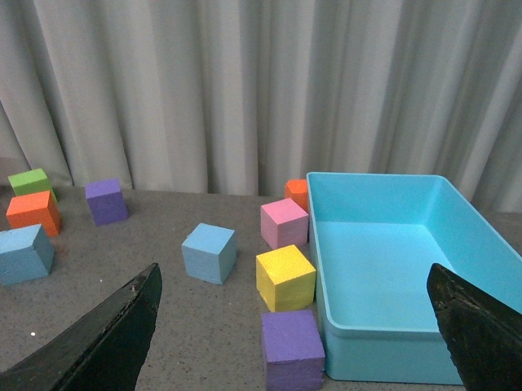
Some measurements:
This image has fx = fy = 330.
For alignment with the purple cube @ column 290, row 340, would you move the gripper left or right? right
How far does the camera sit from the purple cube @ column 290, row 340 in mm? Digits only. 327
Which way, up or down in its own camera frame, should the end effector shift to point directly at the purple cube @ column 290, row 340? down
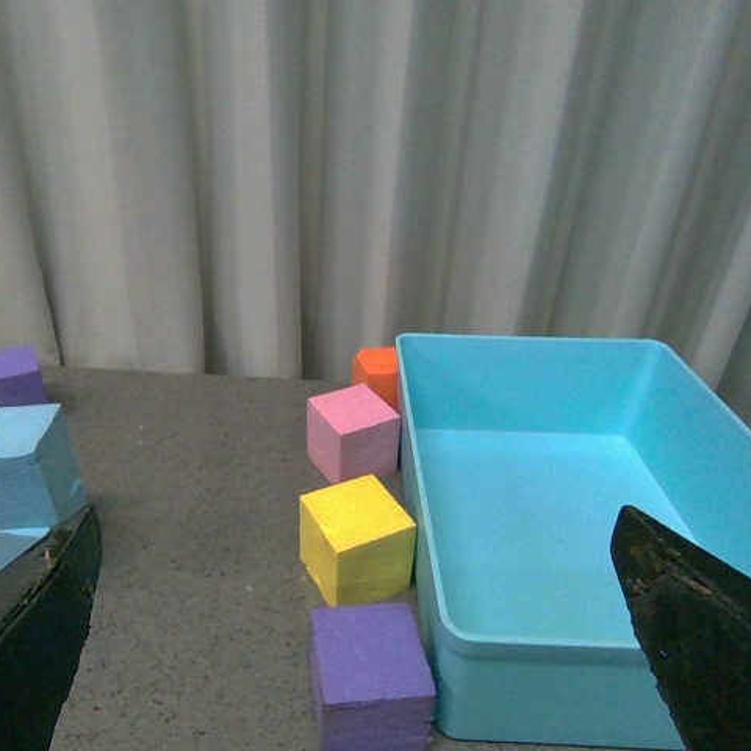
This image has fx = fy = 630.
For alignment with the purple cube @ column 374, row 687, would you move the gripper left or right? right
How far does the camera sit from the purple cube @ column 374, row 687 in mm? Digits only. 311
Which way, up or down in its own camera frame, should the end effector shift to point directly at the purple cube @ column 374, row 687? down
